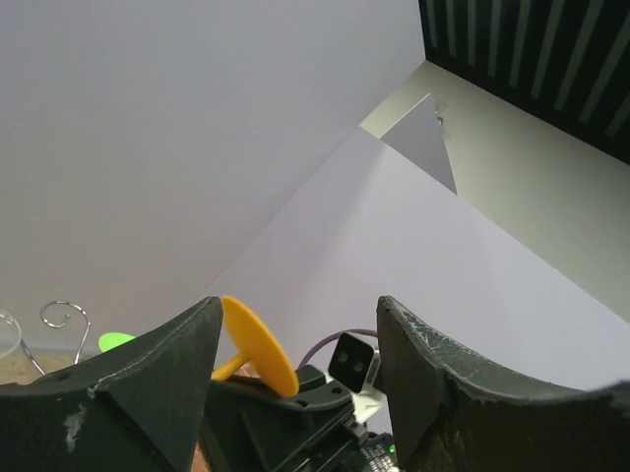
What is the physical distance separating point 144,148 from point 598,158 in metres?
2.353

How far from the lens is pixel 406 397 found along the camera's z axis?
0.100 m

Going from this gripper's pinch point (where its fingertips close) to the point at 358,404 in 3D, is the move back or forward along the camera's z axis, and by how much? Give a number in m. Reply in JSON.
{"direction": "forward", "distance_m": 0.135}

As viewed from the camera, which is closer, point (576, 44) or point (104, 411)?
point (104, 411)

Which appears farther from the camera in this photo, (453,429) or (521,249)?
(521,249)

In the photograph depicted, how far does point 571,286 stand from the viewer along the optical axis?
81.5cm

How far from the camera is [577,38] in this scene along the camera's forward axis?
5.653 feet

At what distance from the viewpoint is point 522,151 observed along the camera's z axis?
226.0cm

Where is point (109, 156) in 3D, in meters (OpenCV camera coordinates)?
(-0.383, -0.151, 0.692)

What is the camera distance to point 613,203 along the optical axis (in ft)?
6.592

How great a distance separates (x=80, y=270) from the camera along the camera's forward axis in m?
0.806

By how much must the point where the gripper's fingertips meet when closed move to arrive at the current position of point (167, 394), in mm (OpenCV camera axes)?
(-29, 13, -56)

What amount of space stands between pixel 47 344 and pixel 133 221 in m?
0.359

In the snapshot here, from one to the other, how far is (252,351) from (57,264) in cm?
72.6

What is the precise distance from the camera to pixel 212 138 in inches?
32.02

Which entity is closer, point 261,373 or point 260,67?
point 261,373

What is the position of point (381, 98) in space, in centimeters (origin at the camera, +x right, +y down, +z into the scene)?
(17.9, -40.9, 111.0)

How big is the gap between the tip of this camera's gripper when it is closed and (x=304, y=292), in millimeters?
889

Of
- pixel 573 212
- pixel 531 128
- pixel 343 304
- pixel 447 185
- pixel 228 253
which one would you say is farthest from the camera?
pixel 531 128

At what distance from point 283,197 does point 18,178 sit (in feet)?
2.045

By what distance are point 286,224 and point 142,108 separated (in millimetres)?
525

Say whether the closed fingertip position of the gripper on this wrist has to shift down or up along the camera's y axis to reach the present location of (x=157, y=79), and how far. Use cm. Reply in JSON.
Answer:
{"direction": "up", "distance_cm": 30.3}

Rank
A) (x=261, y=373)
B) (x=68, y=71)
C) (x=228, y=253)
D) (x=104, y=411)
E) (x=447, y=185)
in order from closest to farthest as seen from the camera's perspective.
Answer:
1. (x=104, y=411)
2. (x=261, y=373)
3. (x=68, y=71)
4. (x=228, y=253)
5. (x=447, y=185)

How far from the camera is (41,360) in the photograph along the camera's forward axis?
816 mm

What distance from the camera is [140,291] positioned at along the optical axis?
37.86 inches

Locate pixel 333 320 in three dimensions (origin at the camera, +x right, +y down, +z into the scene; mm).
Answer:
(34, 206, 977)

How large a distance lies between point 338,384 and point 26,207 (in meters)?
0.662
